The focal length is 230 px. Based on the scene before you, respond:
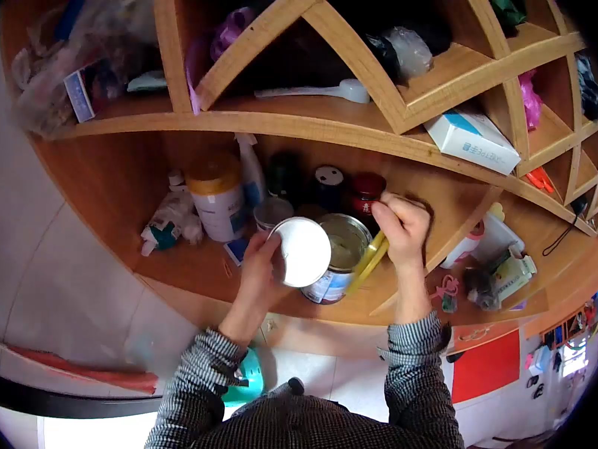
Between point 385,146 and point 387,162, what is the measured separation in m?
0.394

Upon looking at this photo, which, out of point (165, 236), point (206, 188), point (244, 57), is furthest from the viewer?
point (165, 236)

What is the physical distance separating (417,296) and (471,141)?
8.47 inches

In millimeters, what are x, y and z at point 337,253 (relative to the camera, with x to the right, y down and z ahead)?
(91, 70, 544)

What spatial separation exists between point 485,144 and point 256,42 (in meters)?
0.186

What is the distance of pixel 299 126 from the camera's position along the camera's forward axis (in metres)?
0.167

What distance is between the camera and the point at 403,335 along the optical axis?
0.294 metres

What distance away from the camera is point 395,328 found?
0.315 m

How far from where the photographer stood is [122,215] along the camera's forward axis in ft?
1.580

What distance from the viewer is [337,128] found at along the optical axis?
16.4 cm

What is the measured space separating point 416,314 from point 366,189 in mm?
337

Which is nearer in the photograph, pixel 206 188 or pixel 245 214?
pixel 206 188

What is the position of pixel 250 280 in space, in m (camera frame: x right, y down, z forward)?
(-0.070, 0.082, 0.328)

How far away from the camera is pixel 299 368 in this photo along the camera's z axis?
115.9 centimetres

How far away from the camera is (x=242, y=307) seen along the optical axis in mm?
315

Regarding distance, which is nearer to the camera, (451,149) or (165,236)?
(451,149)

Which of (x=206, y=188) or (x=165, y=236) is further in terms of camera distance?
(x=165, y=236)

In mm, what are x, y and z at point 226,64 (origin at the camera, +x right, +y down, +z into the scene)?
(-49, -113, 129)

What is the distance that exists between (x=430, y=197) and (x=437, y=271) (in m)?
0.389

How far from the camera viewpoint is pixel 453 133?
0.131 m

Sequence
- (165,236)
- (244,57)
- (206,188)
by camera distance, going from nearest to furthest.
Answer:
(244,57) → (206,188) → (165,236)

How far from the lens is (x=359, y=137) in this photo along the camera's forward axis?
166 millimetres

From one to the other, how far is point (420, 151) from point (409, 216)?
93 mm
